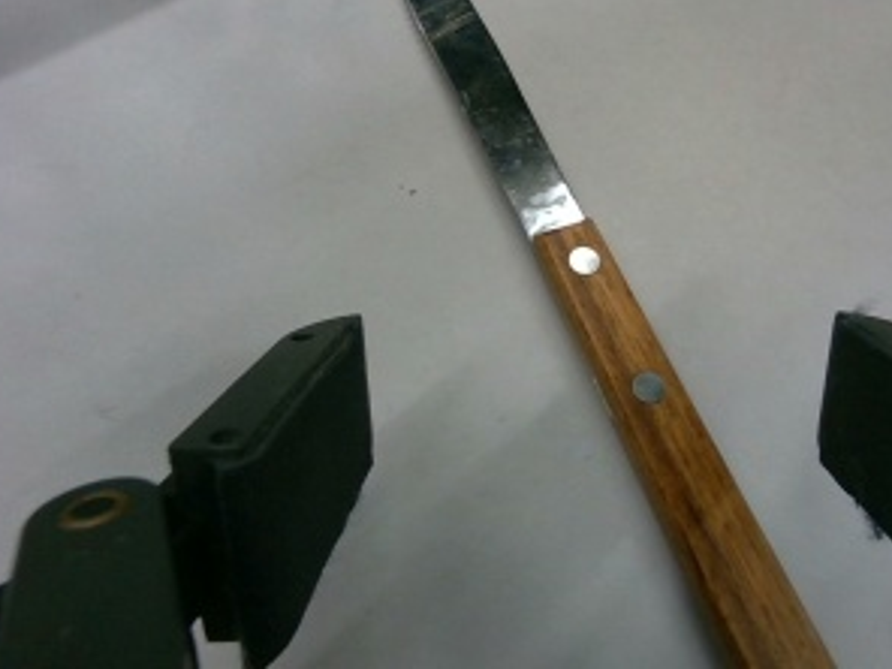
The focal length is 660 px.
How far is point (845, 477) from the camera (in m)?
0.094
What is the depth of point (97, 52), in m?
0.142
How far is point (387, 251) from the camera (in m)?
0.134
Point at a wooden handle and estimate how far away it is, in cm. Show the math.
Position in the image: (730, 562)
Endpoints: (638, 474), (708, 437)
Apparent size = √((708 − 638)² + (474 − 437)²) = 79 px
Actual size ≈ 1.4 cm
Distance = focal length × actual size ÷ apparent size = 660 × 1.4 ÷ 79 = 11.7 cm
